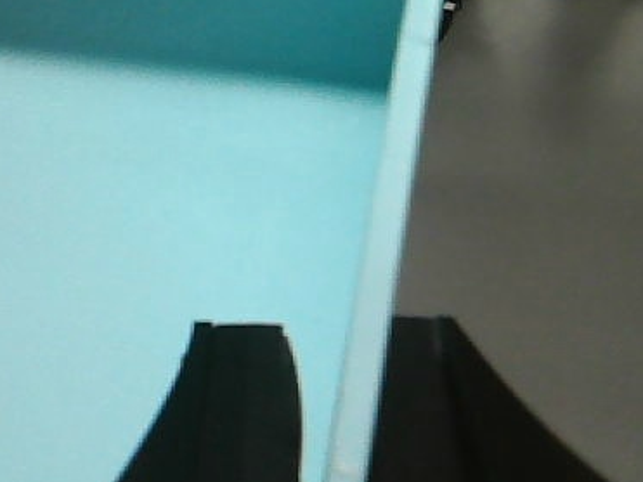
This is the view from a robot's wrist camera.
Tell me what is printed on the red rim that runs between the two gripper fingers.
The rim is light blue, not red, and has no visible print.
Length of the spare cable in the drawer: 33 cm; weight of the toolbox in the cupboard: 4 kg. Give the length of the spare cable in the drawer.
The spare cable in the drawer is 33 cm long.
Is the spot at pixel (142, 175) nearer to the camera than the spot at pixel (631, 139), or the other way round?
spot at pixel (142, 175)
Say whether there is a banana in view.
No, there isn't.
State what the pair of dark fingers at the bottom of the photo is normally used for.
They are normally used for gripping and picking up objects.
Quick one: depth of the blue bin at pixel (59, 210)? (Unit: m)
0.210
